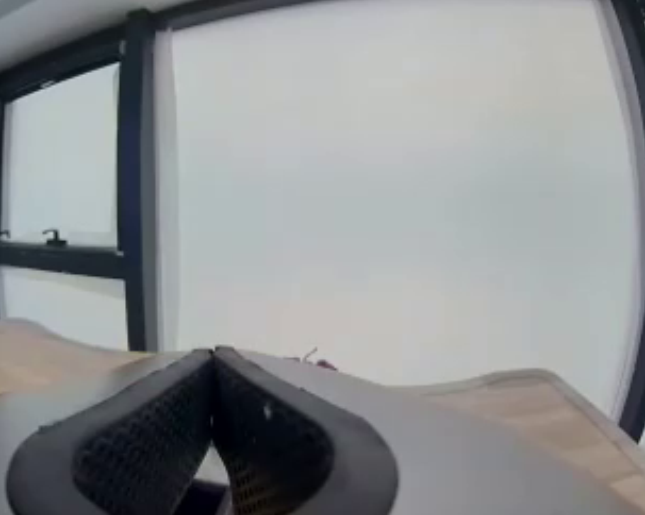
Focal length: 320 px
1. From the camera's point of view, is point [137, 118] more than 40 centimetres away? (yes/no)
yes
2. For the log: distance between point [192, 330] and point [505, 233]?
That's roughly 99.2 centimetres.
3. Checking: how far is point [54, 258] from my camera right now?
Close to 94.2 centimetres.
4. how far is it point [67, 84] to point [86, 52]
16.5 centimetres or so.
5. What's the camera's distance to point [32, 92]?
Approximately 87.3 centimetres.
